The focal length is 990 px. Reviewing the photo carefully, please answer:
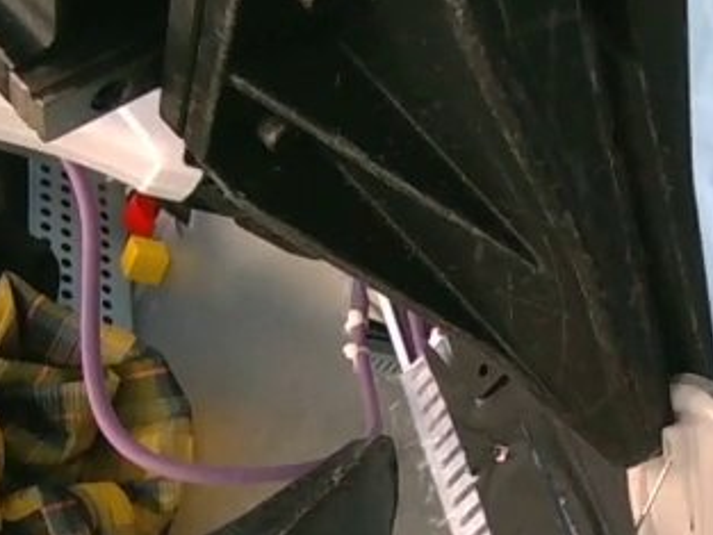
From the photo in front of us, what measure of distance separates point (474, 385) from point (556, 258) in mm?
349

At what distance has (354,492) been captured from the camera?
0.406 feet

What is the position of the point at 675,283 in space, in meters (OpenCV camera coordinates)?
(0.043, 0.002, 0.130)

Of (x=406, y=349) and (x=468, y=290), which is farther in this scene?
(x=406, y=349)

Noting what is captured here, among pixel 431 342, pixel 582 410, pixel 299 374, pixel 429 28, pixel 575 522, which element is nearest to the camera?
pixel 429 28

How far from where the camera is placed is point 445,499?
473mm

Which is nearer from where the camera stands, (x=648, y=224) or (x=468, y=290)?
(x=648, y=224)

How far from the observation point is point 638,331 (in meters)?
0.130

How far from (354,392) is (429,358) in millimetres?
72

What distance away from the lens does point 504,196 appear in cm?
13.2

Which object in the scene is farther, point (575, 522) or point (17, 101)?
point (575, 522)

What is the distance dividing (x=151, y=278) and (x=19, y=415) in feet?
0.554

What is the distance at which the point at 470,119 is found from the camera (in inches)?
5.03

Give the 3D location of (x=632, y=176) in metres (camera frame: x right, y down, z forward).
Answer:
(0.035, -0.012, 0.125)

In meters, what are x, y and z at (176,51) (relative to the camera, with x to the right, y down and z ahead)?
(-0.022, -0.028, 0.142)

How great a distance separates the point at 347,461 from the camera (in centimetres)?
13.5

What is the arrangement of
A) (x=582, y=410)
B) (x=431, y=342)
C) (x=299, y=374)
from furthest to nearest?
(x=299, y=374) → (x=431, y=342) → (x=582, y=410)

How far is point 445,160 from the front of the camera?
0.136 meters

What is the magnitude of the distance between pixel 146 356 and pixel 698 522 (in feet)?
2.061

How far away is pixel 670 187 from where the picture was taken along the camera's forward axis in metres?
0.126

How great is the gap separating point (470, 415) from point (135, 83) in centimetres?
34.8

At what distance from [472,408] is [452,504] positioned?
0.155 ft

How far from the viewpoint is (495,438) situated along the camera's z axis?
1.481 feet
